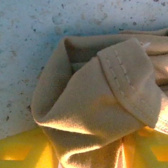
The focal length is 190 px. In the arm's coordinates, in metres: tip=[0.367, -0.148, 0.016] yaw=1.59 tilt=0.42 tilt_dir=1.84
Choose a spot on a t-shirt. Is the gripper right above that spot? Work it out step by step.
T-shirt: at (94, 108)
Where the gripper would land: (91, 133)
Gap right in the picture ≈ -0.009 m
Gap up in the picture ≈ 0.032 m
Picture right, in the arm's axes = (cos(yaw), sin(yaw)) = (cos(1.59), sin(1.59)) = (-0.019, 1.000)
Picture up, in the arm's axes = (-sin(yaw), cos(yaw)) = (-1.000, -0.019)
Move = gap right × picture right + gap up × picture up = -0.009 × (-0.019, 1.000) + 0.032 × (-1.000, -0.019) = (-0.032, -0.010) m
New position = tip + move = (0.367, -0.148) + (-0.032, -0.010) = (0.335, -0.158) m
Distance to move = √((-0.032)² + (-0.010)²) = 0.034 m
Lined up (within 0.02 m)? 0.034 ≥ 0.02, so no
